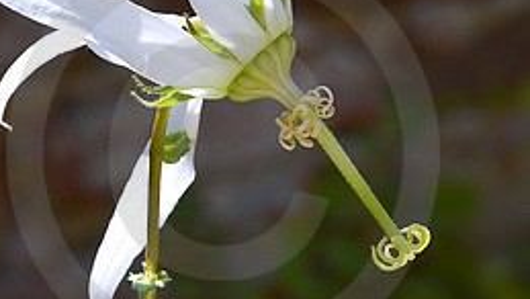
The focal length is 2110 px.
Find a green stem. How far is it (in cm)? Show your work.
Pixel: (355, 179)
Edge pixels: (320, 121), (395, 234)
Apparent size = sqrt((395 - 320)**2 + (234 - 121)**2) = 136 px
Actual size ~ 2.1 cm
Depth = focal length * actual size / apparent size = 2110 * 2.1 / 136 = 32.6 cm
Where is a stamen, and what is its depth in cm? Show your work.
Pixel: (305, 117)
Edge pixels: (281, 146), (328, 87)
Apparent size = sqrt((328 - 281)**2 + (146 - 87)**2) = 75 px
Actual size ~ 1.2 cm
Depth = focal length * actual size / apparent size = 2110 * 1.2 / 75 = 33.8 cm
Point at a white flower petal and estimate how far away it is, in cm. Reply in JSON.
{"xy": [99, 19], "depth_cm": 31.3}
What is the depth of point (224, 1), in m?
0.328
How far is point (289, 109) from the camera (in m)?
0.350
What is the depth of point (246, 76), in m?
0.338
